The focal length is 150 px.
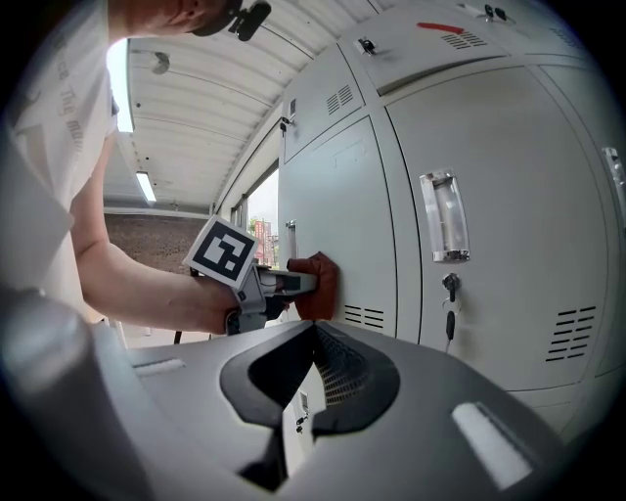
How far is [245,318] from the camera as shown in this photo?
16.5cm

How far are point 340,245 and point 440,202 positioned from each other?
15.6 cm

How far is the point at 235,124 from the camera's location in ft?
4.745

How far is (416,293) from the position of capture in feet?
0.518

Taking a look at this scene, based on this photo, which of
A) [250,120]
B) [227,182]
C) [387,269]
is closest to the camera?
[387,269]

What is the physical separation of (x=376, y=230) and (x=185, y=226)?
4757 mm

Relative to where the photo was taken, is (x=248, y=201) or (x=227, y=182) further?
(x=248, y=201)

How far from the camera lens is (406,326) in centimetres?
16.2

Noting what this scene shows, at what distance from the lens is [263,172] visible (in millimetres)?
2257

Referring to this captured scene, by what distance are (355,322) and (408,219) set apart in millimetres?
171

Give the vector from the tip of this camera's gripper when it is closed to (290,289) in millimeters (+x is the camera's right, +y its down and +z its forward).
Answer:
(-26, 3, 95)

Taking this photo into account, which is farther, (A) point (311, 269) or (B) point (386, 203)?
(A) point (311, 269)

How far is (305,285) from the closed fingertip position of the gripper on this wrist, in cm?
11.5

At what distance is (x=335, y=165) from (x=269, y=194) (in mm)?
2295

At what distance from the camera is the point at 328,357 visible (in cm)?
8.5

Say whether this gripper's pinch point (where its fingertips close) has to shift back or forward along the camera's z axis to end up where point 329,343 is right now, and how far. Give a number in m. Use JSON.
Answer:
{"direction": "back", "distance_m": 0.021}

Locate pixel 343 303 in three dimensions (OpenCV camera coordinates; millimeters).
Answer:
(49, 92, 236)

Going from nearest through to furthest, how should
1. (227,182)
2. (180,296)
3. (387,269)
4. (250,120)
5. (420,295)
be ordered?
(180,296)
(420,295)
(387,269)
(250,120)
(227,182)

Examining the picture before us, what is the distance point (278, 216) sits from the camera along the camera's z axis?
1.286ft

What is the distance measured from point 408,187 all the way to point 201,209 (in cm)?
474.7

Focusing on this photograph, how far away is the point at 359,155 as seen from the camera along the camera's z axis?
215 millimetres

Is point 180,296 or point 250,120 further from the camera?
point 250,120

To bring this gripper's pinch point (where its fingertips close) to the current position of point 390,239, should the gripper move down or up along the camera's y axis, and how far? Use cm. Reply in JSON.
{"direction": "up", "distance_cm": 6.6}

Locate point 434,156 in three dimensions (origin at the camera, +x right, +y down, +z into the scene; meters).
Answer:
(0.151, -0.116, 0.136)

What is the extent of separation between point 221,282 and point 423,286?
0.234 m

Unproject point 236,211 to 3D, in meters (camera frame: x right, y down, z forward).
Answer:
(-1.992, -0.948, 3.459)

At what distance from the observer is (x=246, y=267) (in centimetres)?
15.5
